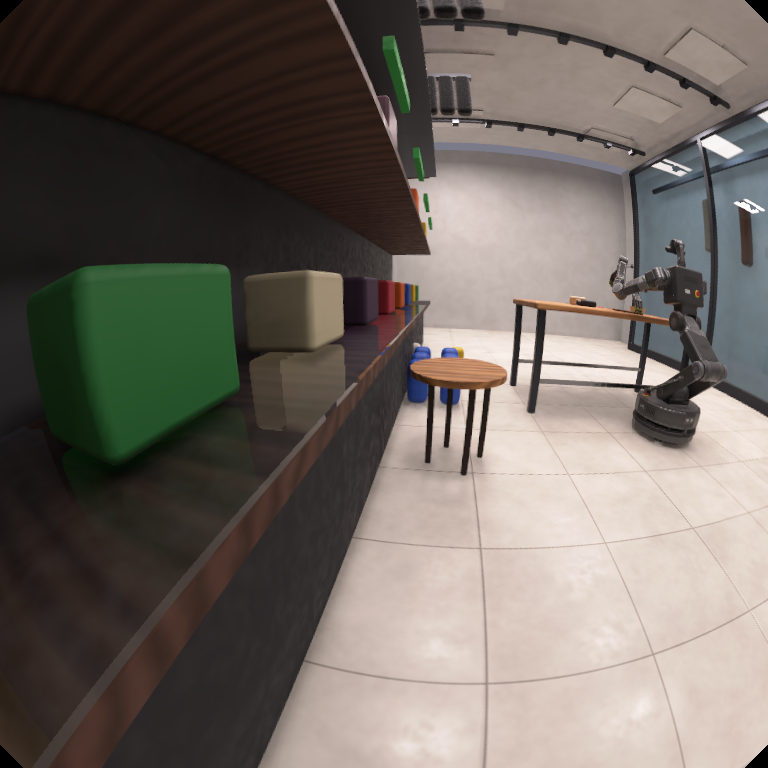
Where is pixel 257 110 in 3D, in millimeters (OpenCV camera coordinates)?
(-335, -725, 573)

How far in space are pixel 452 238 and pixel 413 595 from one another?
21.375ft

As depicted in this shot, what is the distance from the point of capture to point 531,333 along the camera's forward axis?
245.86 inches

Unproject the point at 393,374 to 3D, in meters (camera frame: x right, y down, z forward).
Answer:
(0.055, -0.055, 1.833)

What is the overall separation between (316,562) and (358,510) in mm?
433

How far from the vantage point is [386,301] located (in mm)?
1917

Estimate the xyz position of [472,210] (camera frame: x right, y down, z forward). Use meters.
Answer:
(1.842, -3.611, 5.760)

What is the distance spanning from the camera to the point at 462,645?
0.61m

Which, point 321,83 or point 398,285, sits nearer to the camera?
point 321,83

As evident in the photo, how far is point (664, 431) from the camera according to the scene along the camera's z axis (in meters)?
1.45

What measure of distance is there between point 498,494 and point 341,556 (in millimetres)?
721

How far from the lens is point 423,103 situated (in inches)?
80.65

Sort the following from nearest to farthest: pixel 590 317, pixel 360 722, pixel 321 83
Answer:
pixel 360 722 < pixel 321 83 < pixel 590 317

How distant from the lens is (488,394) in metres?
1.45

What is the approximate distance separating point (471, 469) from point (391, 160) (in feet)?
4.61

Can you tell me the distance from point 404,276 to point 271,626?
6.62m

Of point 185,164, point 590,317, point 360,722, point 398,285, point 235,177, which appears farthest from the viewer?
point 590,317

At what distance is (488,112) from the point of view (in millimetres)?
3619

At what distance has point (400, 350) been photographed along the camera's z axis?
6.907ft

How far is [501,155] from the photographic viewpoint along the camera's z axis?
5.24 meters

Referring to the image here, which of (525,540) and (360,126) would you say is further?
(525,540)

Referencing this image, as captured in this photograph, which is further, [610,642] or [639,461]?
[639,461]

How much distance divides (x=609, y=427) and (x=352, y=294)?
188.7 centimetres
